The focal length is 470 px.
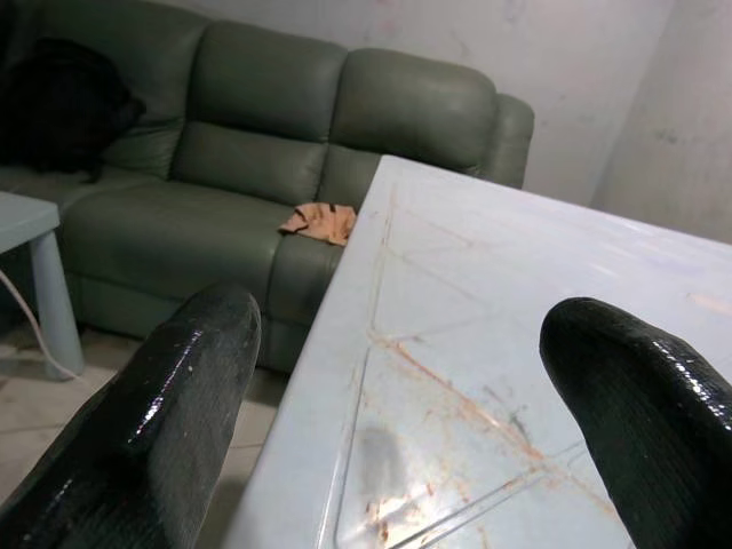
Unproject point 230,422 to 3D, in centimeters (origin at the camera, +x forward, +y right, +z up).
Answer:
(8.6, -2.6, -2.7)

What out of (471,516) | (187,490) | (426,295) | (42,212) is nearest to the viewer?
(187,490)

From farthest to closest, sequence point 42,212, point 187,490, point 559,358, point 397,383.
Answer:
point 42,212
point 397,383
point 559,358
point 187,490

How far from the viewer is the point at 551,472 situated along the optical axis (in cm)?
22.8

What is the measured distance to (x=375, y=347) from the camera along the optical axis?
289mm

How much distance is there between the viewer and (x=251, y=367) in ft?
0.321

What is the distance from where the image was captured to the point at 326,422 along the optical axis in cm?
22.3

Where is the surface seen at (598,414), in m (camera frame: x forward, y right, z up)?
(0.083, 0.040, -0.025)

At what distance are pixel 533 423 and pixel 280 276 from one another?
0.947 metres

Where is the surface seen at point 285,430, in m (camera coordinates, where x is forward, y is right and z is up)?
(0.213, -0.040, -0.071)

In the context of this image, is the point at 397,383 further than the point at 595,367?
Yes

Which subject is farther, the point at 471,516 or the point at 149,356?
the point at 471,516

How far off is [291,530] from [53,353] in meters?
1.250

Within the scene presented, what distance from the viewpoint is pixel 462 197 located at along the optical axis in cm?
71.7

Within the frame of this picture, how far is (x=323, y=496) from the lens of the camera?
18.7cm

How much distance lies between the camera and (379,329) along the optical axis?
1.010 feet

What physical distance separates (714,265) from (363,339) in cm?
63.6

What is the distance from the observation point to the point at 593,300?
0.318 ft

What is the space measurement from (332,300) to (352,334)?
41 millimetres

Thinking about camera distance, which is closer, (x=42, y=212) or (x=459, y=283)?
(x=459, y=283)

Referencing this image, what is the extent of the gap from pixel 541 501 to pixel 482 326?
0.151m

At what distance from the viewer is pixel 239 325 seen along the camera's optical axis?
3.48 inches

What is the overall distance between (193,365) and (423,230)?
1.528ft
